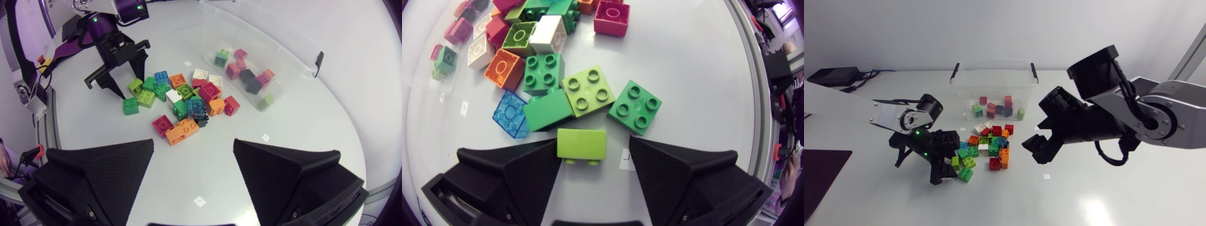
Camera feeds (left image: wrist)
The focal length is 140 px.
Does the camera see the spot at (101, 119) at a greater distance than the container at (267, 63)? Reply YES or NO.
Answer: YES.
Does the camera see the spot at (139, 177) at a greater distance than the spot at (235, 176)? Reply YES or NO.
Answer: NO.
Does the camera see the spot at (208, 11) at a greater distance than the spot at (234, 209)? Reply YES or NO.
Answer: YES.
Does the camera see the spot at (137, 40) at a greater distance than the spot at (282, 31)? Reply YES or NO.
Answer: YES.
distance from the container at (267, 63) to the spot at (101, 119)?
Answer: approx 37.0 cm
